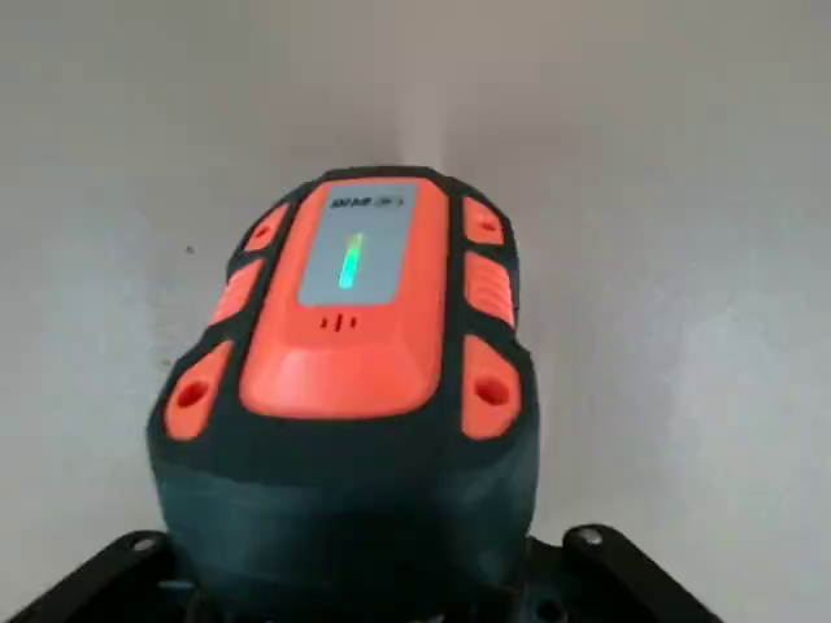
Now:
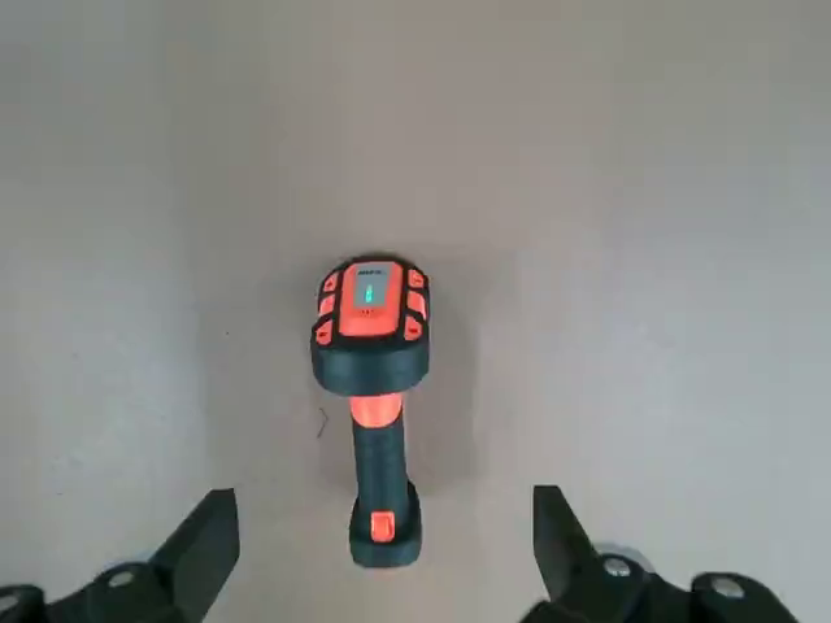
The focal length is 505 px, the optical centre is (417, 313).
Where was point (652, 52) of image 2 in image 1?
out of view
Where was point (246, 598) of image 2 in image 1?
out of view
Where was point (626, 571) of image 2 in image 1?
on the gripper
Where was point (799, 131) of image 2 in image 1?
out of view
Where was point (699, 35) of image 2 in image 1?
out of view
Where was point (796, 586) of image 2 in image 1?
out of view
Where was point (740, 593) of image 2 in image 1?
on the gripper
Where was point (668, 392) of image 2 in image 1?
out of view
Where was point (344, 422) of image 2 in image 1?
hidden
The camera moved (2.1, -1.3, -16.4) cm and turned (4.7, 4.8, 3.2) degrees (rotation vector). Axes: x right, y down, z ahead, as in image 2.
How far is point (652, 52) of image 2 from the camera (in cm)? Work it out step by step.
Same point in image 1: out of view, so can't triangulate
Depth ≈ 32.2 cm
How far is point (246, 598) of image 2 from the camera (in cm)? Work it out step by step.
Same point in image 1: out of view, so can't triangulate
Depth ≈ 40.8 cm
